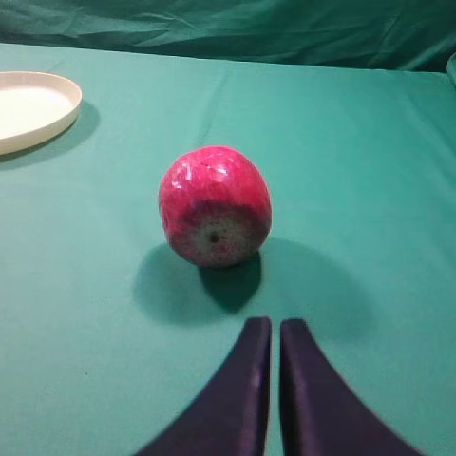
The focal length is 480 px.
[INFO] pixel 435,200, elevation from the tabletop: 0 mm
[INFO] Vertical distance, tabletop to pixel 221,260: 23 mm
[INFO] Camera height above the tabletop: 237 mm
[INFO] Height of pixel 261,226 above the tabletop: 43 mm
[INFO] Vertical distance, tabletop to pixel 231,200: 66 mm
